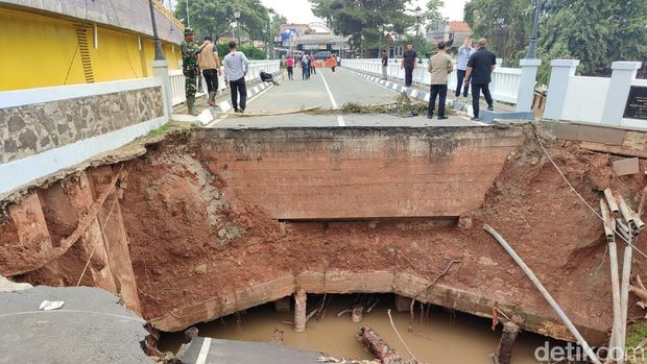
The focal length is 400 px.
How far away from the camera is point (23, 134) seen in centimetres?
406

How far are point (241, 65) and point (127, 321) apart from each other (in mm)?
6820

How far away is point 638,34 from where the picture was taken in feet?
53.9

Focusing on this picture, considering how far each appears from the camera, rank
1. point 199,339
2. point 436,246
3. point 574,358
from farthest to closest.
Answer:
point 436,246 → point 574,358 → point 199,339

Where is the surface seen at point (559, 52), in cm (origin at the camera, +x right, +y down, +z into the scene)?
(987, -540, 1656)

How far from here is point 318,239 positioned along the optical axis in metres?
7.37

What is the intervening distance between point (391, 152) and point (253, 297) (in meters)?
3.44

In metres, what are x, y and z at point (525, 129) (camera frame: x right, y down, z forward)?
(3.54, -0.92, 6.96)

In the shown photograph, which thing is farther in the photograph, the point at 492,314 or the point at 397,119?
the point at 397,119

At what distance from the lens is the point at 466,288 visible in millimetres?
6750

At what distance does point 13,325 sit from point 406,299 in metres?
5.95

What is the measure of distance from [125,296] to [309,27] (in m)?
79.4

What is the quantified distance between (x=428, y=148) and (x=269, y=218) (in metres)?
3.06

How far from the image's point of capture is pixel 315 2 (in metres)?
45.8

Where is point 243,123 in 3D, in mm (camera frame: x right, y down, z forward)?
(-1608, -1177, 7992)

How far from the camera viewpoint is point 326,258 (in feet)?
23.8

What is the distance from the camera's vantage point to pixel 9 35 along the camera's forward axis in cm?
542

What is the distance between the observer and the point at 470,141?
6.84 meters

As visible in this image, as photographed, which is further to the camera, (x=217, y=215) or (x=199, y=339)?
(x=217, y=215)

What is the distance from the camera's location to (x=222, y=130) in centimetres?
675

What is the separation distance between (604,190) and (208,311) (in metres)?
6.84

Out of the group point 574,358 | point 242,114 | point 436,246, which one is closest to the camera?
point 574,358
